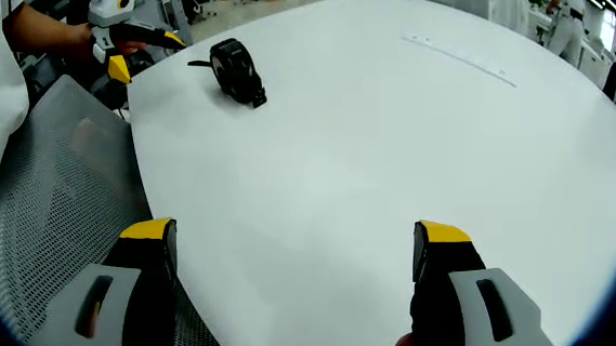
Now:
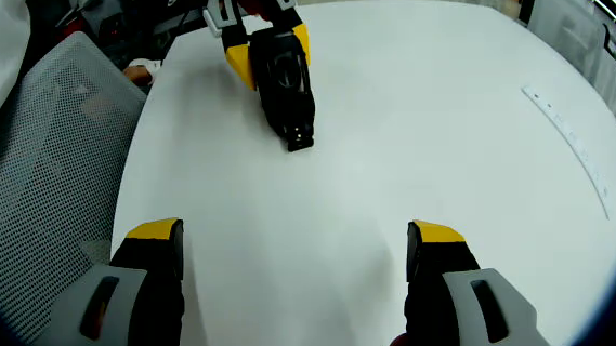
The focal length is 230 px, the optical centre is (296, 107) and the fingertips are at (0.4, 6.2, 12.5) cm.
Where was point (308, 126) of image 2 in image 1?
[261, 92]
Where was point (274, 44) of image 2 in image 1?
[228, 47]
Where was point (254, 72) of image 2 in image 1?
[218, 71]
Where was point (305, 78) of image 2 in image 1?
[252, 65]
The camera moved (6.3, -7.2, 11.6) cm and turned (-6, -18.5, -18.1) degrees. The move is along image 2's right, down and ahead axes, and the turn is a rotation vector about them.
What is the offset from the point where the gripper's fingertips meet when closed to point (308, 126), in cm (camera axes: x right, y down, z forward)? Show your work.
Match in image 1: (261, 92)
Lens distortion: small
Without the rotation = (261, 92) rotated by (6, 18.5, 18.1) degrees = (345, 69)
Parallax in y = 69 − 126 = -57 px
Pixels from centre = 69 − 107 = -38 px
Depth = (focal length × move down − pixels from centre × move ahead) ÷ parallax = (230 × (-7.2) − (-38) × 11.6) ÷ (-57) = (-1656 − (-440.8)) ÷ (-57) = -1215.2 ÷ (-57) = 21.3 cm
Right of the camera = (x − centre x) × depth ÷ focal length = (308 − 296) × 21.3 ÷ 230 = 1.1 cm
Down from the camera = (y − centre y) × depth ÷ focal length = (126 − 107) × 21.3 ÷ 230 = 1.8 cm
From the fingertips = (right, down, depth) − fingertips = (1.1, 1.8, 21.3) − (0.4, 6.2, 12.5) = (0.7, -4.4, 8.8) cm
Between the fingers? no
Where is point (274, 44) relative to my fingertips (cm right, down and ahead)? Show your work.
Match in image 1: (228, 47)
Lens distortion: small
Without the rotation = (228, 47) rotated by (6, 18.5, 18.1) degrees = (328, 16)
Parallax in x = 328 − 274 = 54 px
Pixels from centre = 328 − 296 = 32 px
Depth = (focal length × move right − pixels from centre × move ahead) ÷ parallax = (230 × 6.3 − 32 × 11.6) ÷ 54 = (1449 − 371.2) ÷ 54 = 1077.8 ÷ 54 = 20.0 cm
Right of the camera = (x − centre x) × depth ÷ focal length = (274 − 296) × 20.0 ÷ 230 = -1.9 cm
Down from the camera = (y − centre y) × depth ÷ focal length = (44 − 107) × 20.0 ÷ 230 = -5.5 cm
From the fingertips = (right, down, depth) − fingertips = (-1.9, -5.5, 20.0) − (0.4, 6.2, 12.5) = (-2.3, -11.7, 7.5) cm
Between the fingers? no
